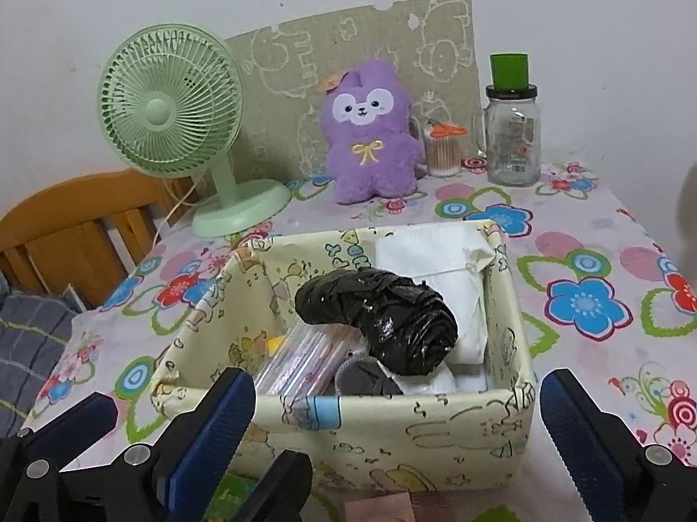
### Is the purple plush more than 8 inches wide, edge to edge?
1. No
2. Yes
1.

### quick check: the white cloth at (447, 257) or the black plastic bag at (405, 320) closer to cam?
1. the white cloth
2. the black plastic bag
2.

### I'm trying to tell which is farther from the camera, the purple plush or the pale yellow cartoon-printed box.
1. the pale yellow cartoon-printed box
2. the purple plush
2.

